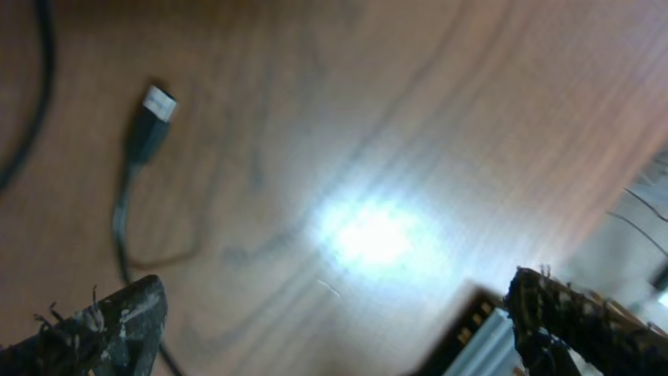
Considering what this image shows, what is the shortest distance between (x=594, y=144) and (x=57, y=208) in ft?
1.179

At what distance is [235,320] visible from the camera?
23.2 centimetres

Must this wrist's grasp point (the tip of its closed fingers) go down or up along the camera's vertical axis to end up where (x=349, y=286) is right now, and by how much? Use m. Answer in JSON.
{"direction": "down", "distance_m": 0.038}

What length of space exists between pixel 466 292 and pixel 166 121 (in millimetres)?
251

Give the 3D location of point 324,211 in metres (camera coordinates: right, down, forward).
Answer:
(-0.004, 0.016, 0.220)

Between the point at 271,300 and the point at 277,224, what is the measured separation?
2.28 inches

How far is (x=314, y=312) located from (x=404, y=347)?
0.090 metres

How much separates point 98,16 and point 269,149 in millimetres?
103

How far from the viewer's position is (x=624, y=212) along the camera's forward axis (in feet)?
0.955

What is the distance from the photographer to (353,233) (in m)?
0.231

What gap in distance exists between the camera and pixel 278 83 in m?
0.187

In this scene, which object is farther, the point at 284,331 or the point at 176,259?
the point at 284,331

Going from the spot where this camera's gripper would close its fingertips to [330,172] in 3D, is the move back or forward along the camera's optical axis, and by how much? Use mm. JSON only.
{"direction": "forward", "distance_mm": 117}

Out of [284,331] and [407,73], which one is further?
[284,331]

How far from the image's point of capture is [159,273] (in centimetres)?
20.7

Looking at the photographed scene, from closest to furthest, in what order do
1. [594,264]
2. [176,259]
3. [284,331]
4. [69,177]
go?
[69,177] < [176,259] < [284,331] < [594,264]

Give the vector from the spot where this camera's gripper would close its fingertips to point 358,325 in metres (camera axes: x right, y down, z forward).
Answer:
(0.021, 0.072, 0.165)

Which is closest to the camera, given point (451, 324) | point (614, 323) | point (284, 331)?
point (614, 323)

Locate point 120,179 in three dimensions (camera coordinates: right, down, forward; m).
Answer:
(-0.115, -0.004, 0.184)

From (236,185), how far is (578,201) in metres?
0.266

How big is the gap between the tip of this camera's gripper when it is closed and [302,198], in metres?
0.123

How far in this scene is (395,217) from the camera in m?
0.234

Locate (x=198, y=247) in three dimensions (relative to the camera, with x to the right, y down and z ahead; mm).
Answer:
(-81, 37, 208)

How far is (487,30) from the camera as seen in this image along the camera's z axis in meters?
0.206

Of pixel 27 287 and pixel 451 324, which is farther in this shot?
pixel 451 324

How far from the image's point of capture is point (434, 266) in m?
0.258

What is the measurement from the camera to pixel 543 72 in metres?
0.224
